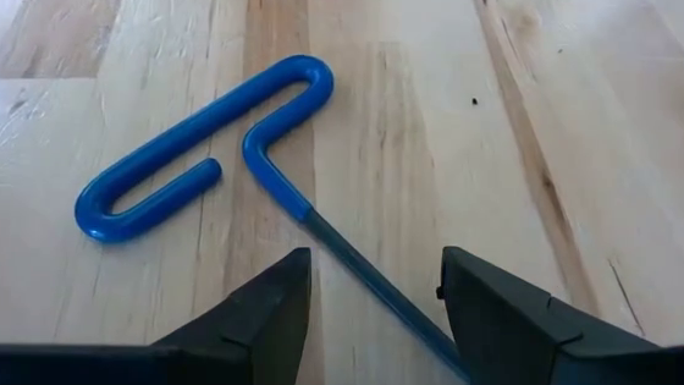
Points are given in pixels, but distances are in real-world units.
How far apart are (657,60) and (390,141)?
0.14 metres

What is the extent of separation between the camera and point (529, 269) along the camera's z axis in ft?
0.42

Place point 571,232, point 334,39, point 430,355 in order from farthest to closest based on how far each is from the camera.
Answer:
point 334,39
point 571,232
point 430,355

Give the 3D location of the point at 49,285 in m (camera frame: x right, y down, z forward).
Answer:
(-0.088, 0.028, 0.118)

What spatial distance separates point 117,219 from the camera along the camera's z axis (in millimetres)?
124

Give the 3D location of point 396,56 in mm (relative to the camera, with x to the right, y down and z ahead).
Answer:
(24, -59, 174)

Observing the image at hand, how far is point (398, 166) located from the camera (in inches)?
5.69

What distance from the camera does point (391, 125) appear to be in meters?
0.15

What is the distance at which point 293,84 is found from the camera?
6.39 inches

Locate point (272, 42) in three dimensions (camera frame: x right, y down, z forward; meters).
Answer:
(-0.030, -0.066, 0.175)

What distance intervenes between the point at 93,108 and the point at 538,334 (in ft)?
0.54

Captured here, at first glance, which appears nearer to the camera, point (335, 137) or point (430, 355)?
point (430, 355)

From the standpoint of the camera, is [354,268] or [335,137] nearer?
[354,268]

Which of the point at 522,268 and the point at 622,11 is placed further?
the point at 622,11

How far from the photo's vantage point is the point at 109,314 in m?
0.12

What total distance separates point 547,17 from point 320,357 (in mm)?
188

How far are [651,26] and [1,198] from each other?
0.29m

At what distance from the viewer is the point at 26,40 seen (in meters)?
0.17

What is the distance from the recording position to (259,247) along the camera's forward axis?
0.13 meters

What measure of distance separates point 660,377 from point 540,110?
139 millimetres

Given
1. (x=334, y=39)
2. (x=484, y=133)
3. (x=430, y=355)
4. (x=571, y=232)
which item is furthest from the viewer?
(x=334, y=39)

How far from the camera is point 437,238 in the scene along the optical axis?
5.16 inches

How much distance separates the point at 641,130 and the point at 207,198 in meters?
0.17
